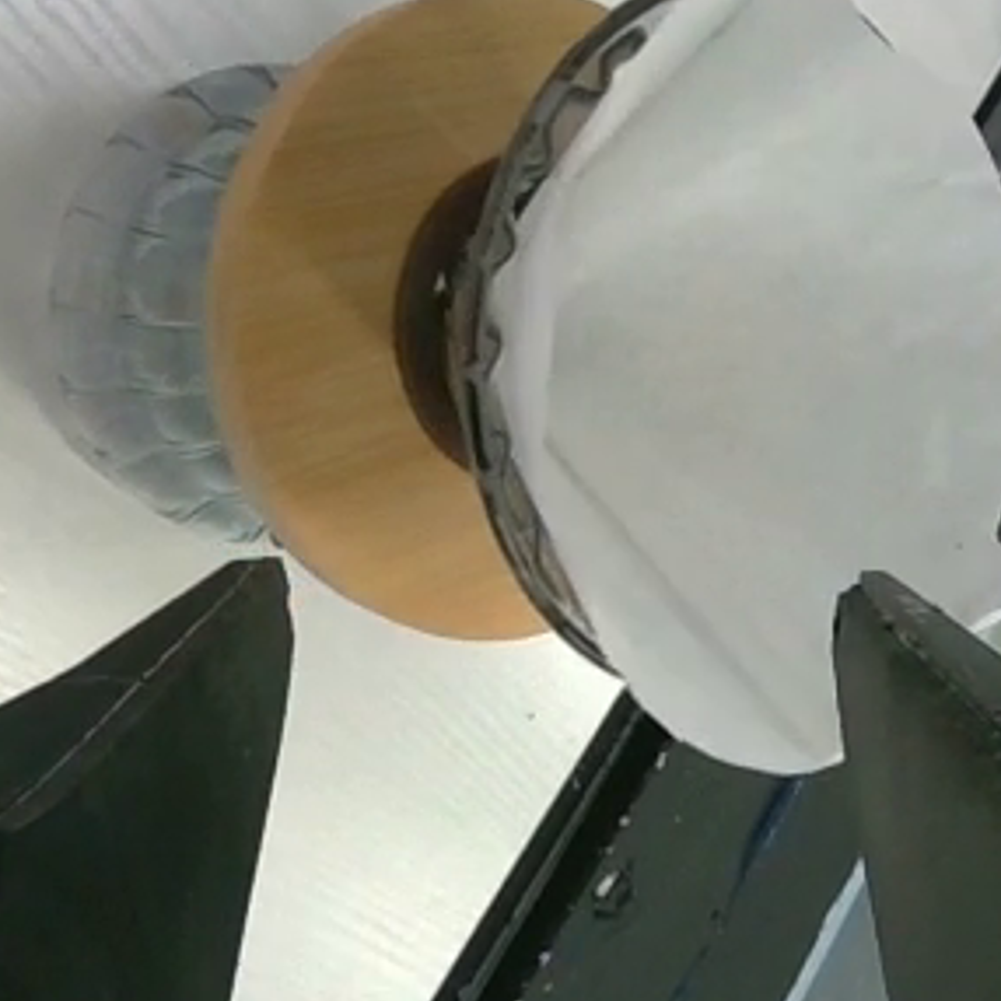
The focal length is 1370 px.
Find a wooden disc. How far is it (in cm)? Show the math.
Position in the image: (414, 96)
Endpoints: (363, 605), (418, 2)
Span in pixels = sqrt((418 - 363)^2 + (605 - 2)^2) = 606 px
Physical span: about 10.1 cm
Distance from the camera = focal length * physical span / span in pixels = 1370 * 10.1 / 606 = 22.8 cm
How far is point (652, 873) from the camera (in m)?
0.443
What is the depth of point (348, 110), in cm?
21.9
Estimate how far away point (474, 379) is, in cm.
16.9
